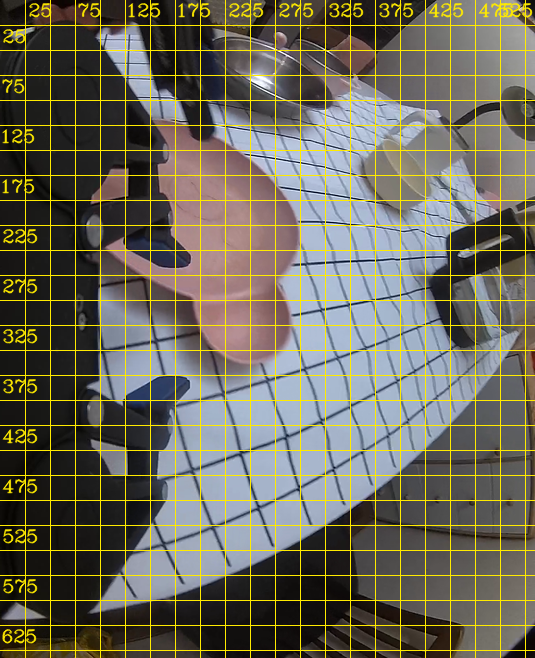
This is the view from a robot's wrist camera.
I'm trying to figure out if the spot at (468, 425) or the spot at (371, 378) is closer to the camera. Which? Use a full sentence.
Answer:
Of the spot at (468, 425) and the spot at (371, 378), the lower depth value goes to the spot at (371, 378).
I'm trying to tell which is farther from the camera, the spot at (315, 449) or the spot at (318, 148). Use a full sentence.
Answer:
In this photo, of the spot at (315, 449) and the spot at (318, 148), the more distant one is the spot at (318, 148).
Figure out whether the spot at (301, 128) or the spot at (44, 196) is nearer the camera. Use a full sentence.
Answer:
Of the spot at (44, 196) and the spot at (301, 128), the camera is closer to the spot at (44, 196).
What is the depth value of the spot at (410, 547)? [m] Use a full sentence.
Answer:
Relative to the camera, the spot at (410, 547) sits at a depth of 0.728 metres.
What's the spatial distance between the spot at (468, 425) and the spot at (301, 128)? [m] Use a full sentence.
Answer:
The distance of the spot at (468, 425) from the spot at (301, 128) is about 0.807 metres.
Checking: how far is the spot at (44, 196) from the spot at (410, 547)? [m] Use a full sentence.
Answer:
The spot at (44, 196) and the spot at (410, 547) are 1.185 metres apart.
